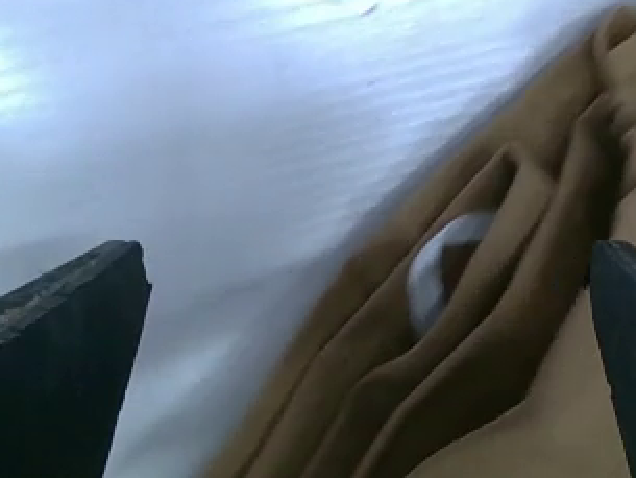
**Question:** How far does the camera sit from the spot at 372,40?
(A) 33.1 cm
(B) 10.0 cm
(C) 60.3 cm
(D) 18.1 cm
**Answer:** (D) 18.1 cm

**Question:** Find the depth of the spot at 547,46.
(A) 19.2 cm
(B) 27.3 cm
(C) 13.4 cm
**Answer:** (A) 19.2 cm

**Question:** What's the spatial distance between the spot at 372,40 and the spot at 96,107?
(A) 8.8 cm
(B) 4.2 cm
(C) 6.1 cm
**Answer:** (C) 6.1 cm

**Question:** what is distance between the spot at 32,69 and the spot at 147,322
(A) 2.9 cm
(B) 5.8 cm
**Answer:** (B) 5.8 cm

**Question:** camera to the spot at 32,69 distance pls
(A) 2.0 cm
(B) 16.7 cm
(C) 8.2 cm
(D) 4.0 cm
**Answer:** (B) 16.7 cm

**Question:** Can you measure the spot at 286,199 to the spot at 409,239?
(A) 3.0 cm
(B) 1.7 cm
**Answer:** (A) 3.0 cm

